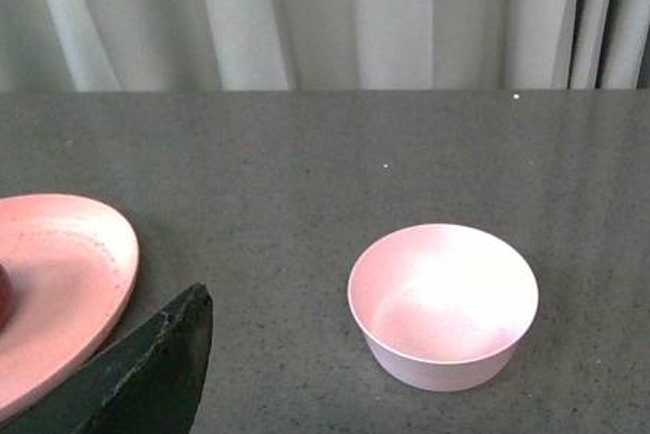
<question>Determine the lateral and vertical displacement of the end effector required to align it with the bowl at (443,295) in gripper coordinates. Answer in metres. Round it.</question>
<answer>right: 0.02 metres; down: 0.22 metres</answer>
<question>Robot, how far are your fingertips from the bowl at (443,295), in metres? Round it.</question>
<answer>approx. 0.33 metres</answer>
